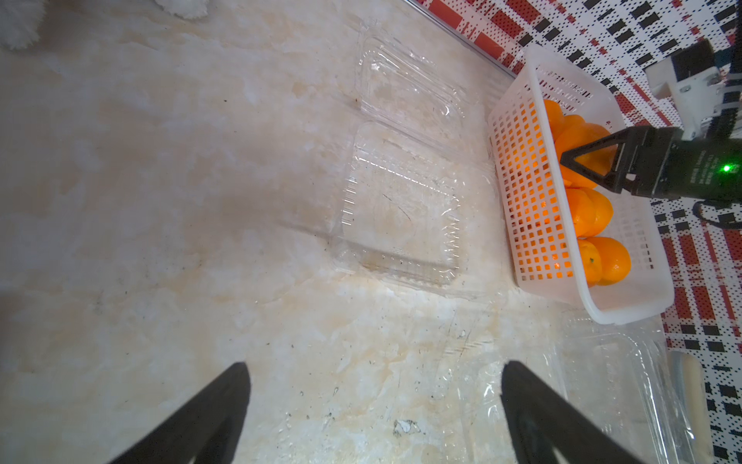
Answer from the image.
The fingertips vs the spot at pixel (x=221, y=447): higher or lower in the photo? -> In the photo, the fingertips appear higher than the spot at pixel (x=221, y=447).
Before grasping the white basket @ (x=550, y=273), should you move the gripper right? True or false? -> True
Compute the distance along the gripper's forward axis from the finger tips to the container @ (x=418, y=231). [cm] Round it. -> Close to 22 centimetres.
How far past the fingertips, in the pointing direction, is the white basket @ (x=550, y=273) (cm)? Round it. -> I'd say 20 centimetres.
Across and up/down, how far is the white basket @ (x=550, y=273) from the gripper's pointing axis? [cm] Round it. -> Go 22 centimetres right and 10 centimetres down.
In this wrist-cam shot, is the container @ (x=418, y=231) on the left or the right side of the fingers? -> The container @ (x=418, y=231)? right.
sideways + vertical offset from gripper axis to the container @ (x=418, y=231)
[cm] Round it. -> Go 5 centimetres right and 6 centimetres down.
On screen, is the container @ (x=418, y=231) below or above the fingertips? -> The container @ (x=418, y=231) appears above the fingertips in the photo.
